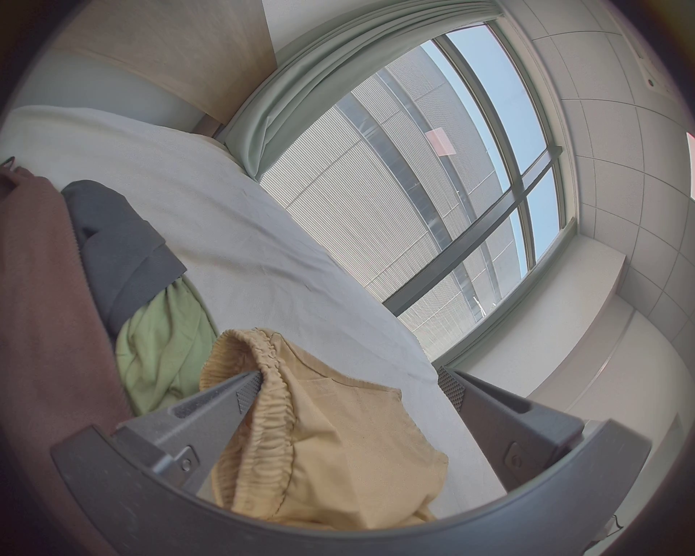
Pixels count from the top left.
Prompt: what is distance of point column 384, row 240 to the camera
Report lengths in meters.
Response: The depth is 1.271 m.

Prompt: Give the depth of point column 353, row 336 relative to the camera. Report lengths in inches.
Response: 19.2 in from the camera.

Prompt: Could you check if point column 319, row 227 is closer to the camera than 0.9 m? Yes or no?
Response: No

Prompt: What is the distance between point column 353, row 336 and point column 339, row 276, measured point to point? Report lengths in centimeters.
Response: They're about 41.0 cm apart.

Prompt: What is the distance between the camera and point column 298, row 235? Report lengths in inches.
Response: It's 30.2 in away.

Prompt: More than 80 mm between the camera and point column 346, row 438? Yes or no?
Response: Yes

